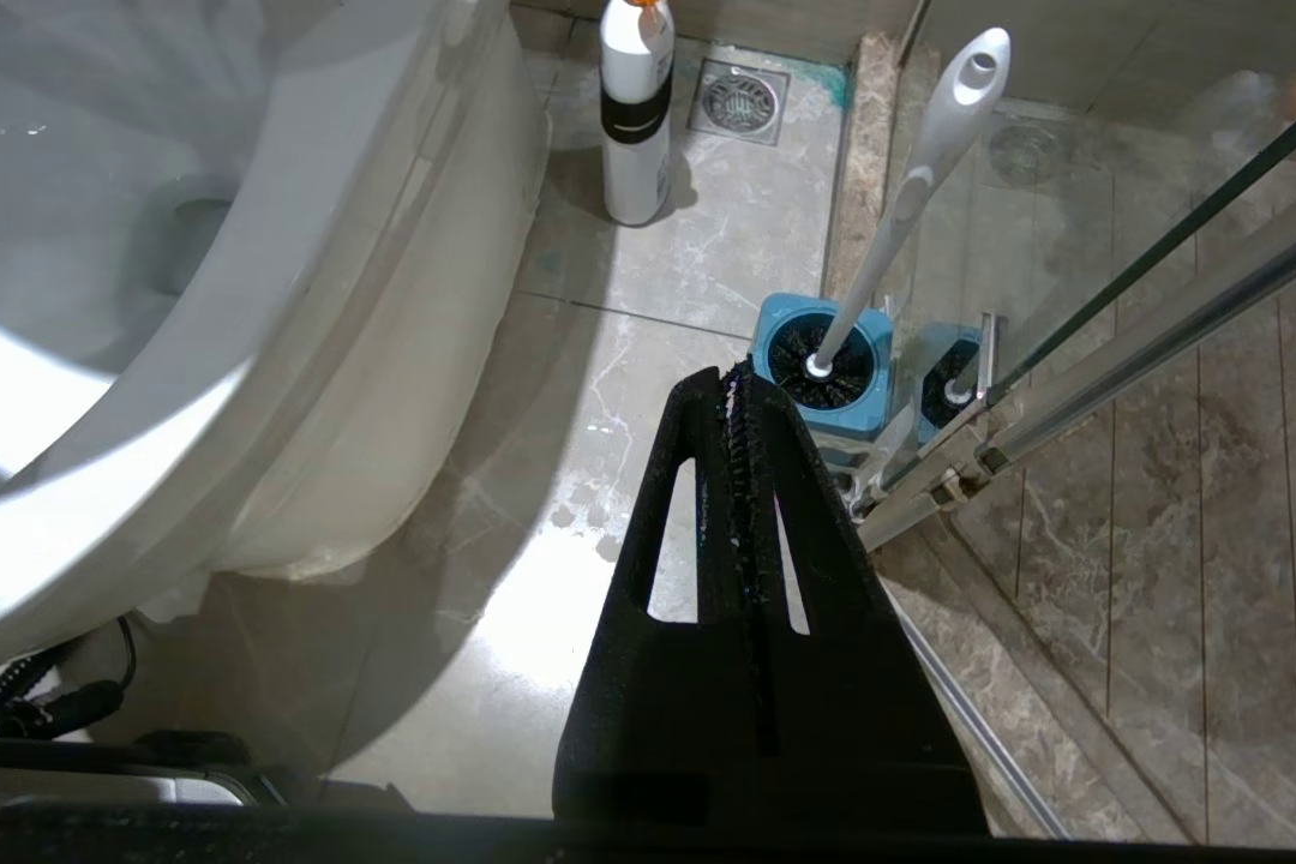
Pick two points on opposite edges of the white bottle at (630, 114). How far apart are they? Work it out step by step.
Real size ~ 5.9 cm
Edge pixels: (600, 114), (669, 114)
Size in the image = 669 - 600 = 69 px
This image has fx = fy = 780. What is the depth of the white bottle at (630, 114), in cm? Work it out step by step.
Distance from the camera = focal length * real size / size in the image = 780 * 5.9 / 69 = 66.7 cm
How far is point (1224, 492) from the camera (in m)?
0.707
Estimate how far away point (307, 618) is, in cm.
67.1
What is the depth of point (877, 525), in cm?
55.2
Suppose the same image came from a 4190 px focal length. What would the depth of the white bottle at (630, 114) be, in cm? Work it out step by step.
Distance from the camera = focal length * real size / size in the image = 4190 * 5.9 / 69 = 358.3 cm
